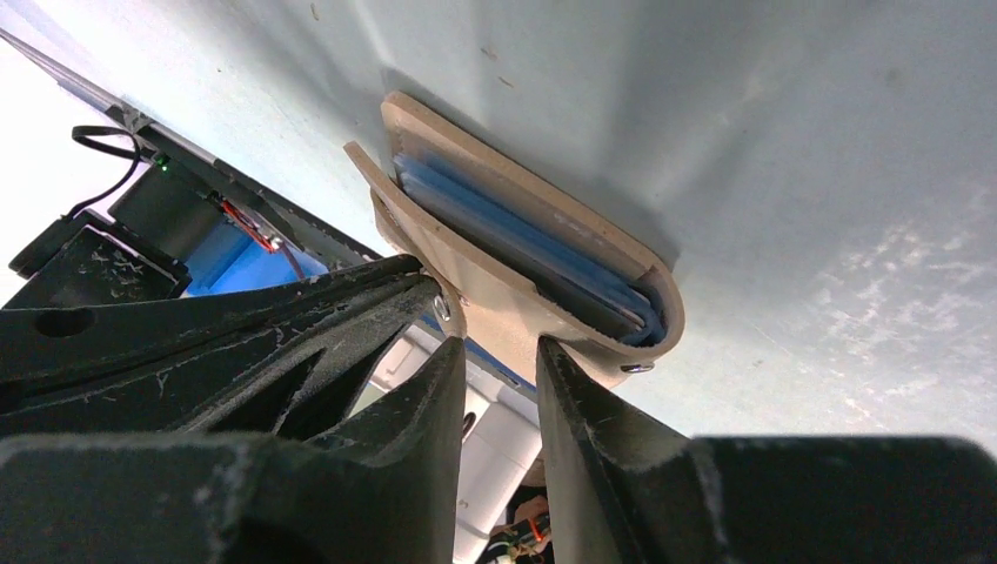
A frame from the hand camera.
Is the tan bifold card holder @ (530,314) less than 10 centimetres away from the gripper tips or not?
Yes.
